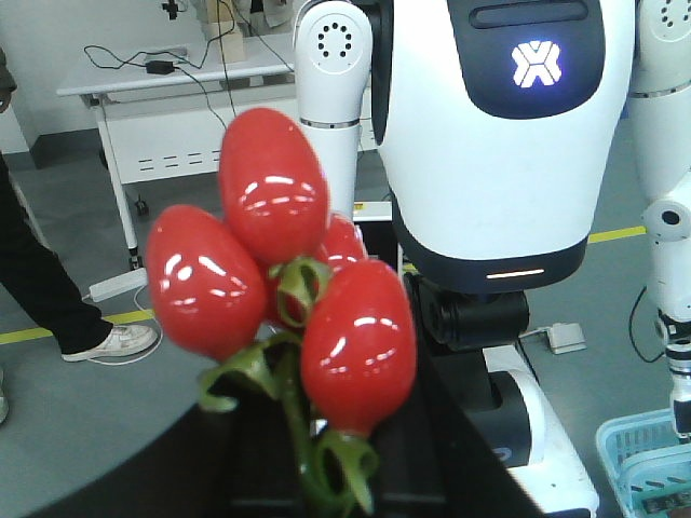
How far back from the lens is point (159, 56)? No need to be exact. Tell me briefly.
The z-distance from the camera to point (159, 56) is 208 centimetres.
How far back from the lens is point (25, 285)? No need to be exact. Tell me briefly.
The z-distance from the camera to point (25, 285) is 161 centimetres.
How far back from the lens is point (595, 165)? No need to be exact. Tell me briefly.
The z-distance from the camera to point (595, 165) is 67 centimetres.
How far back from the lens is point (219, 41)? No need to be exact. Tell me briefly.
The z-distance from the camera to point (219, 41) is 203 centimetres.
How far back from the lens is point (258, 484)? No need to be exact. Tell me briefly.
The z-distance from the camera to point (258, 484) is 8 centimetres.
